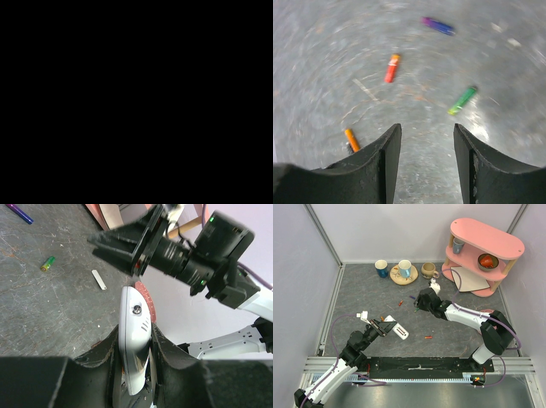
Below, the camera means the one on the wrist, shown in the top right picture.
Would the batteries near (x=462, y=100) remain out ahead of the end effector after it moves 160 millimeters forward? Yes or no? No
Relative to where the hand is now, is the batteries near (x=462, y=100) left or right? right
